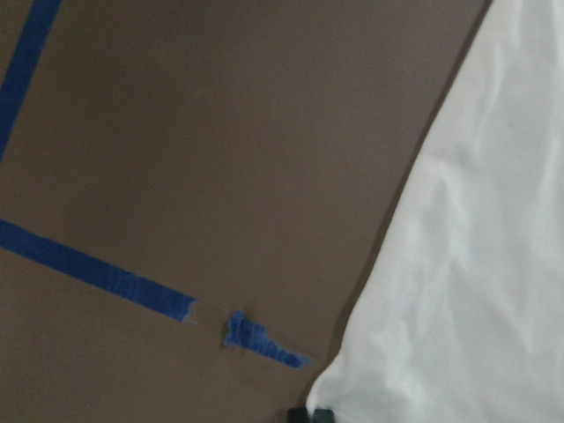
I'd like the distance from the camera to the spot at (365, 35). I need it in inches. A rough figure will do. 6in
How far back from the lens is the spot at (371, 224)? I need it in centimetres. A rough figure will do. 15cm
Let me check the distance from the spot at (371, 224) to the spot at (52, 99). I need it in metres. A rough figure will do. 0.13m
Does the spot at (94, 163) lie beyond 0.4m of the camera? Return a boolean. False
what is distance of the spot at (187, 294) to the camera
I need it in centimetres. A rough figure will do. 15cm
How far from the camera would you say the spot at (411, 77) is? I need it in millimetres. 148mm
